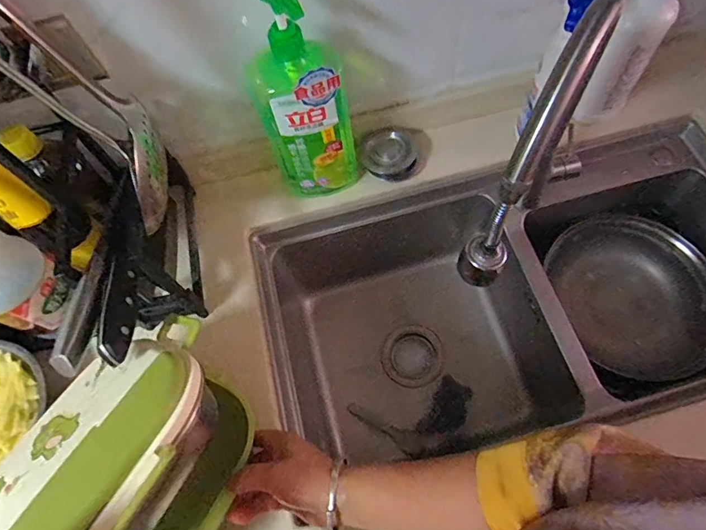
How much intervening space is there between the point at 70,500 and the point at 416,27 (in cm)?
60.7

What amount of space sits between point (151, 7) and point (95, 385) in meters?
0.387

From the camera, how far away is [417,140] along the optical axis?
0.682 m

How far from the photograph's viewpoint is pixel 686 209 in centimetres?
69.6

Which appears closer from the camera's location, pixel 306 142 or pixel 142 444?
pixel 142 444

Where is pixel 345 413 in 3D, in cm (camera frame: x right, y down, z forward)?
(-1.1, 24.4, 73.3)

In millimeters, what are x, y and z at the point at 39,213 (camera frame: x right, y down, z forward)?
(-317, -53, 464)

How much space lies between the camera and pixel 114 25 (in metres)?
0.473

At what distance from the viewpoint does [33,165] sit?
19.38 inches

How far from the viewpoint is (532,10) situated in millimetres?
551

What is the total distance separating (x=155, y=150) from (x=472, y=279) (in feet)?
1.215

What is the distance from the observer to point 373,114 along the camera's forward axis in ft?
2.185

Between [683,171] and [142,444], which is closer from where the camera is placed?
[142,444]

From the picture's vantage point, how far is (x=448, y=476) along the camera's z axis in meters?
0.382

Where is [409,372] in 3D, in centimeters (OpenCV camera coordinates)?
(9.9, 18.6, 76.8)

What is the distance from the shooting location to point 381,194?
0.665 meters

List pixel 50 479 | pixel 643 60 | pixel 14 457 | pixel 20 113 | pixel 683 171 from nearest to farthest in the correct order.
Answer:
pixel 50 479
pixel 14 457
pixel 20 113
pixel 643 60
pixel 683 171

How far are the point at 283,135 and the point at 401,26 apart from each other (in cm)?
21.1

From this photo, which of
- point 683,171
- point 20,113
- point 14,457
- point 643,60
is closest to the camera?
point 14,457

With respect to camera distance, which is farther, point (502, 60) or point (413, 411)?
point (413, 411)

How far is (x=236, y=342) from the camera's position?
1.917ft

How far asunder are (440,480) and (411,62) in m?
0.513

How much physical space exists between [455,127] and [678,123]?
36.7 centimetres
